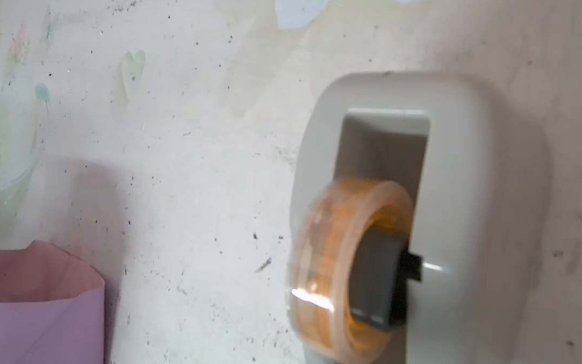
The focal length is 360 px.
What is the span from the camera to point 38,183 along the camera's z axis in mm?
390

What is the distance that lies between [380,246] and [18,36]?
0.556 m

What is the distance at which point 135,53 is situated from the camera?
276 millimetres

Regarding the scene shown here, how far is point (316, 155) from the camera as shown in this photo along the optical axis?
94 mm

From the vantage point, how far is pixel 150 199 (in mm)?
246

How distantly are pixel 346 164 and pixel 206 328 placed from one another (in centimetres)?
14.5

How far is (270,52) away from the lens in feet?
0.600

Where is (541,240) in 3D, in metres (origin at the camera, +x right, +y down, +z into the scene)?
(0.072, 0.016, 0.095)

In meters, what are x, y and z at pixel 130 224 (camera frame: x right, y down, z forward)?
(-0.108, 0.028, 0.260)

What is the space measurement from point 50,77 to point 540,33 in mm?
429

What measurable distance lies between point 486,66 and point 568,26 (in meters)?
0.023

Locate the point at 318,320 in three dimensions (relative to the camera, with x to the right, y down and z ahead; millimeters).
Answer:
(6, 29, 77)

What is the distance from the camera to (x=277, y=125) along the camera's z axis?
17.6 centimetres

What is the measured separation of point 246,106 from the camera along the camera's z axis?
19.1 centimetres

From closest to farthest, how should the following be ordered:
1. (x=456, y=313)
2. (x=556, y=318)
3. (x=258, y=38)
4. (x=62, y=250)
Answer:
(x=456, y=313)
(x=556, y=318)
(x=258, y=38)
(x=62, y=250)

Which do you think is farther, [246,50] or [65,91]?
[65,91]

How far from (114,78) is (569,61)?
0.294m

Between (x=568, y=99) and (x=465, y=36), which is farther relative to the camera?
(x=465, y=36)

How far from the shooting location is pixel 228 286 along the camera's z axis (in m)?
0.188

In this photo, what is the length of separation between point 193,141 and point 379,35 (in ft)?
0.405

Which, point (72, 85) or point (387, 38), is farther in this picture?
point (72, 85)

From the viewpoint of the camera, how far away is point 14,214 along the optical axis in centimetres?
43.5

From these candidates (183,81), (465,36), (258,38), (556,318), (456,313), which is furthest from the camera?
(183,81)
